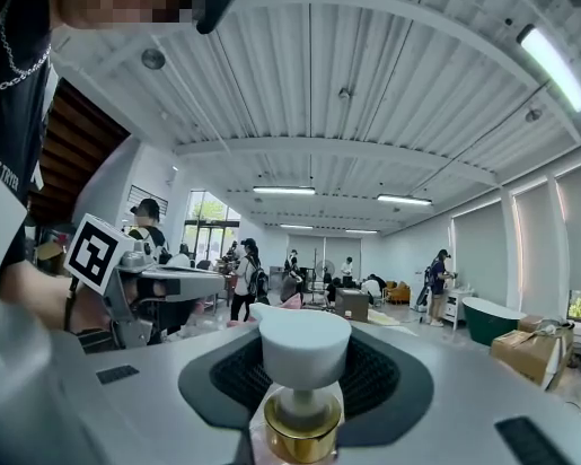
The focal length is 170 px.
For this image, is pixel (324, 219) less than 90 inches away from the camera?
No
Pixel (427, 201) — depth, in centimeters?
The camera is 278.4 centimeters from pixel (427, 201).
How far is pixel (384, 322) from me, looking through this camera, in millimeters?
That's 2624 millimeters.
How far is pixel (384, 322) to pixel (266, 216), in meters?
4.400 meters or so.
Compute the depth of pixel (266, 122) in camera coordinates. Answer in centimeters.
195.6 centimeters, roughly.
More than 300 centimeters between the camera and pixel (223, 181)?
Yes
